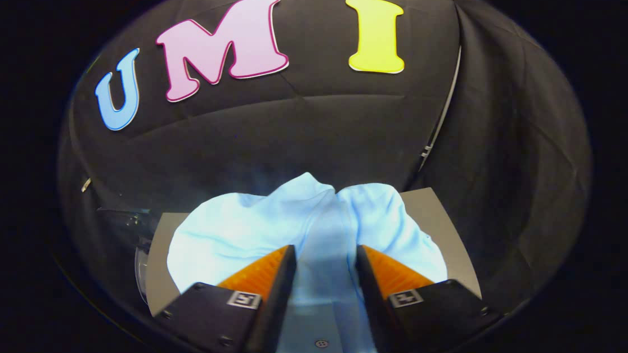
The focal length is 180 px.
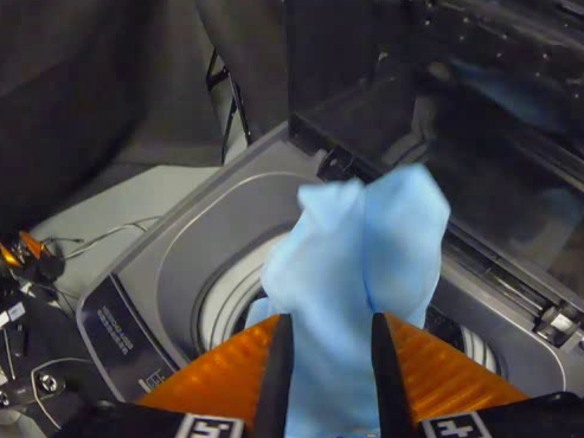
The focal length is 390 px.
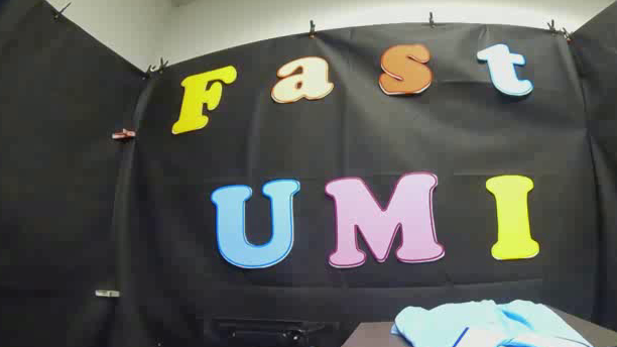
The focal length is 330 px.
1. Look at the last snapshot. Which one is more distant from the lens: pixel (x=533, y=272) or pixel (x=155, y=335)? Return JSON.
{"value": "pixel (x=155, y=335)"}
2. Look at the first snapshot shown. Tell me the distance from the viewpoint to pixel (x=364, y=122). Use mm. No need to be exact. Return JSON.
{"value_mm": 513}
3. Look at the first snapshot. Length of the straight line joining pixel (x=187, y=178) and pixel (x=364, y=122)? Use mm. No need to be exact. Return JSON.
{"value_mm": 656}
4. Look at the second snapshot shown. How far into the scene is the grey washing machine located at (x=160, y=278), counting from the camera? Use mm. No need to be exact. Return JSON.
{"value_mm": 291}
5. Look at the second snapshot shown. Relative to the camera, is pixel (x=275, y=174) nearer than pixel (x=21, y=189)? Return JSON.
{"value": true}
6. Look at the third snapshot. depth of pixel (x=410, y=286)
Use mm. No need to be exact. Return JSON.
{"value_mm": 879}
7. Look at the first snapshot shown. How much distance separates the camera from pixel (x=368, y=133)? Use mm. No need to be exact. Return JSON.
{"value_mm": 545}
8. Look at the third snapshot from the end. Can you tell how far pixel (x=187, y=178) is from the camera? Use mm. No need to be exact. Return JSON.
{"value_mm": 574}
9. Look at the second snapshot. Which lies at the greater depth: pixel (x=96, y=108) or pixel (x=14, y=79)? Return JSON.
{"value": "pixel (x=96, y=108)"}
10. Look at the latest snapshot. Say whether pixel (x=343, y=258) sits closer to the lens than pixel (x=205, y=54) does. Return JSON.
{"value": true}
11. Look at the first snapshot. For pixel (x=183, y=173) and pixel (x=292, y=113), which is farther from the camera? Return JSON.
{"value": "pixel (x=183, y=173)"}
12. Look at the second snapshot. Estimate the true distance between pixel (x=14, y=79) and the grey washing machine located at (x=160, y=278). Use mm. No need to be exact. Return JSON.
{"value_mm": 793}
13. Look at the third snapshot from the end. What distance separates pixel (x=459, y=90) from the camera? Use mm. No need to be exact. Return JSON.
{"value_mm": 387}
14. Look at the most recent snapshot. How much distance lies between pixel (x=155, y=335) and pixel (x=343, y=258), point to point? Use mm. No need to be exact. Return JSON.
{"value_mm": 853}
